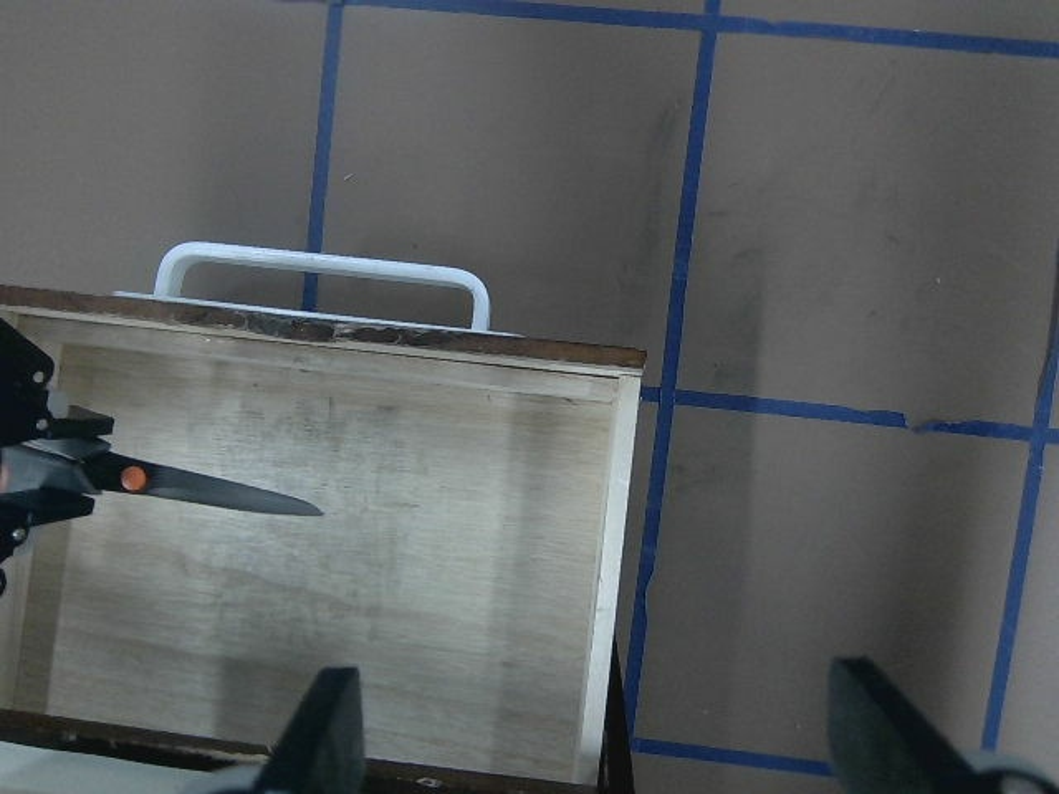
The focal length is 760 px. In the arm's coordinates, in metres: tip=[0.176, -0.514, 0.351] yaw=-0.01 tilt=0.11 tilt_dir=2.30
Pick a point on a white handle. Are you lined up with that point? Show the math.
White handle: pixel (186, 255)
Where the gripper would land: (592, 502)
Error right in the picture ≈ -0.202 m
Error up in the picture ≈ 0.131 m
Picture right, in the arm's axes = (cos(yaw), sin(yaw)) = (cos(-0.01), sin(-0.01)) = (1.000, -0.010)
Picture up, in the arm's axes = (-sin(yaw), cos(yaw)) = (0.010, 1.000)
Move = error right * picture right + error up * picture up = -0.202 * (1.000, -0.010) + 0.131 * (0.010, 1.000) = (-0.201, 0.133) m
Goal = tip + move = (0.176, -0.514) + (-0.201, 0.133) = (-0.025, -0.381) m
Distance to move = sqrt((-0.201)^2 + 0.133^2) = 0.241 m
Lined up (within 0.02 m)? 0.241 >= 0.02, so no
